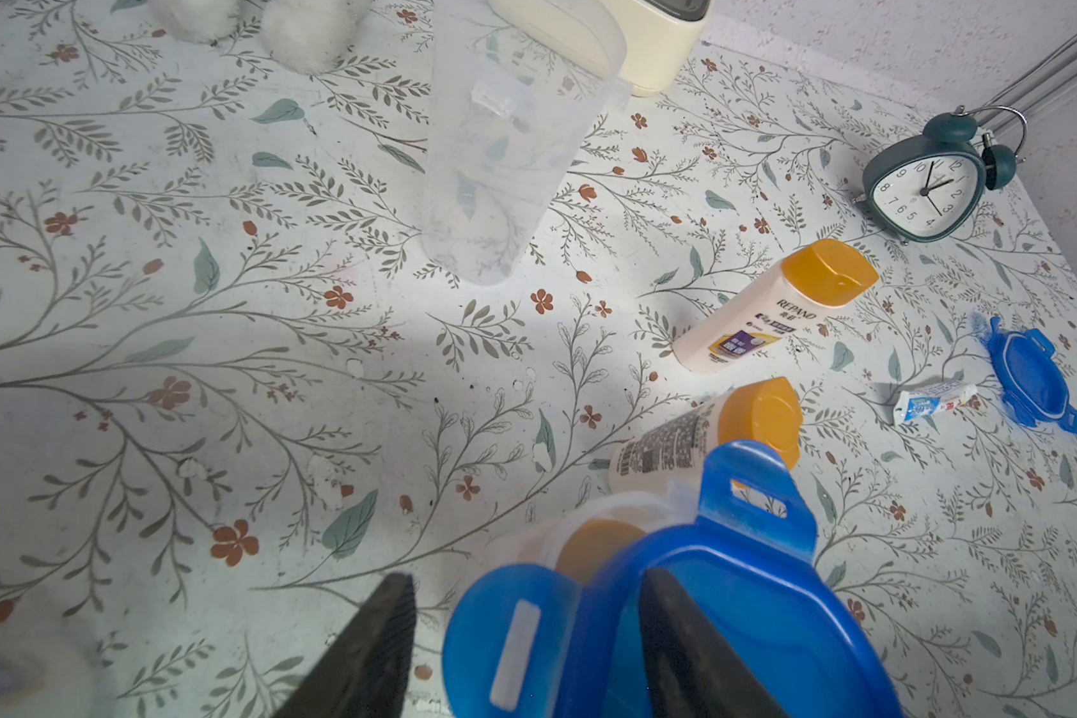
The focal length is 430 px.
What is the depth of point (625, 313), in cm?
30.2
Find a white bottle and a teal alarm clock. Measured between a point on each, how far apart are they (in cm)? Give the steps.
White bottle: at (803, 289), depth ≈ 21.6 cm
Teal alarm clock: at (927, 181), depth ≈ 39.4 cm
Gap across the image ≈ 25.3 cm
Depth gap = 39.4 - 21.6 = 17.8 cm
Straight-line distance = sqrt(gap across the image^2 + depth gap^2) = sqrt(25.3^2 + 17.8^2) = 30.9 cm
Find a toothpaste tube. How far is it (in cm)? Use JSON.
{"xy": [918, 401], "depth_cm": 33.5}
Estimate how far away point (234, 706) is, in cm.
17.5
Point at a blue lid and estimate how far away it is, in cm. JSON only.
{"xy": [1021, 351], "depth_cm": 42.1}
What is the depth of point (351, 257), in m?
0.258
